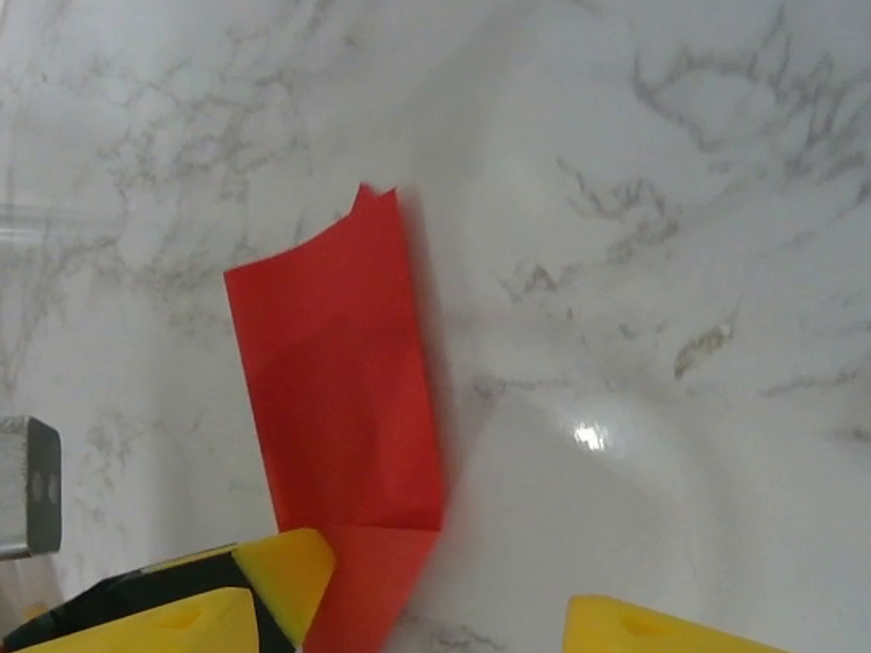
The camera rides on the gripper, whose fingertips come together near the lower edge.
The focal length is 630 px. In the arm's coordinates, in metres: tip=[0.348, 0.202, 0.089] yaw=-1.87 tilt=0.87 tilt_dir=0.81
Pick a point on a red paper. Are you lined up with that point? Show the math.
Red paper: at (323, 311)
Going straight down, the gripper lands at: (650, 520)
Gap right in the picture ≈ -0.116 m
Gap up in the picture ≈ 0.049 m
Picture right, in the arm's axes = (cos(yaw), sin(yaw)) = (cos(-1.87), sin(-1.87)) = (-0.295, -0.956)
Picture up, in the arm's axes = (-sin(yaw), cos(yaw)) = (0.956, -0.295)
Move = gap right · picture right + gap up · picture up = -0.116 · (-0.295, -0.956) + 0.049 · (0.956, -0.295) = (0.081, 0.096) m
New position = tip + move = (0.348, 0.202) + (0.081, 0.096) = (0.429, 0.298) m
Distance to move = √(0.081² + 0.096²) = 0.126 m
Lined up (within 0.02 m)? 0.126 ≥ 0.02, so no
